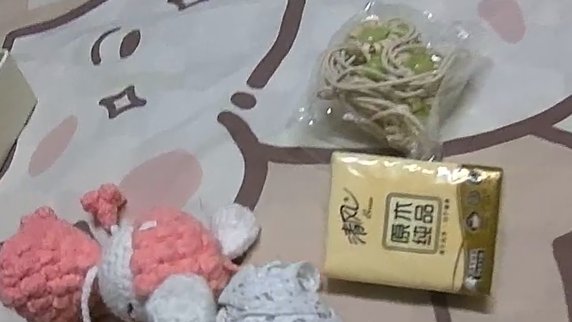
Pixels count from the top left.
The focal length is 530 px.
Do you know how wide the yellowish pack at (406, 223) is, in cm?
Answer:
6.9
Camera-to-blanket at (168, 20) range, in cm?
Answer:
34.3
